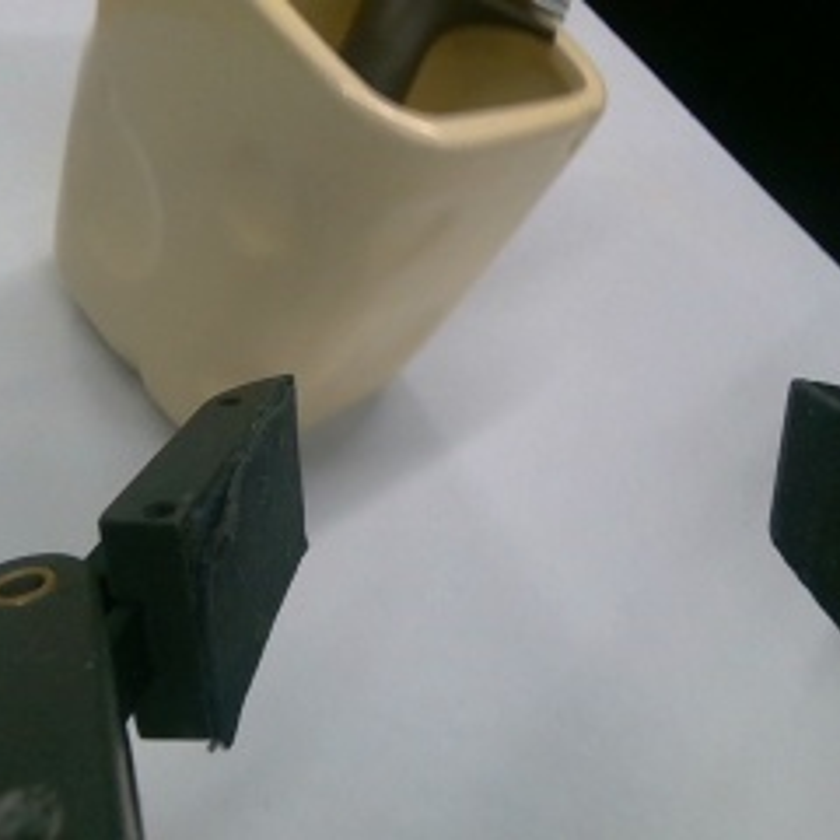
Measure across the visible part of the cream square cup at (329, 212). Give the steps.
Actual size ≈ 10.7 cm
Edge pixels: (61, 206), (523, 218)
Size in the image = sqrt((523 - 61)^2 + (218 - 206)^2) = 462 px
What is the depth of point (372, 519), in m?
0.21
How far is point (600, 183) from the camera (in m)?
0.39
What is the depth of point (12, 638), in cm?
6.0
